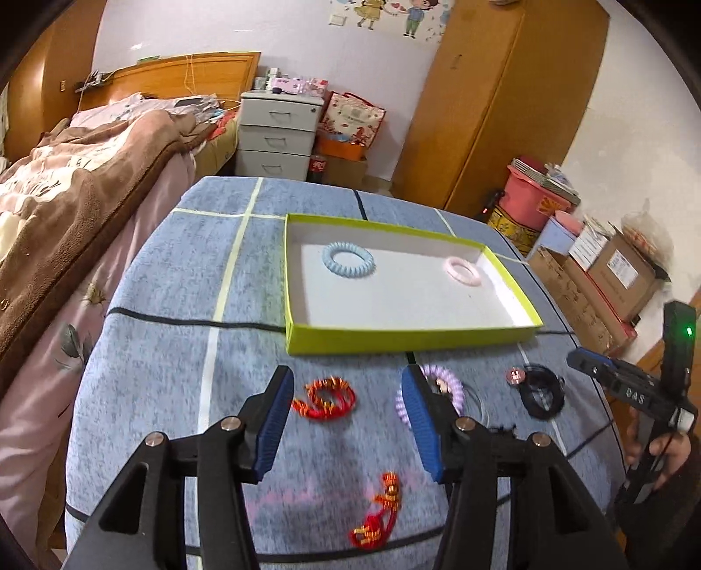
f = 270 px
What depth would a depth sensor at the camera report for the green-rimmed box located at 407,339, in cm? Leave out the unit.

19.9

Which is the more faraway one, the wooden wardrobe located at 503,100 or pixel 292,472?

wooden wardrobe located at 503,100

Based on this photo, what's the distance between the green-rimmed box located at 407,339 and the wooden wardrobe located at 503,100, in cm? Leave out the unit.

114.4

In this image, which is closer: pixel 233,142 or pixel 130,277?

pixel 130,277

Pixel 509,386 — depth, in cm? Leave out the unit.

21.9

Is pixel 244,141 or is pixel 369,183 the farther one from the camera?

pixel 369,183

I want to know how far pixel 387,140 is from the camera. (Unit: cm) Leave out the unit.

157.4

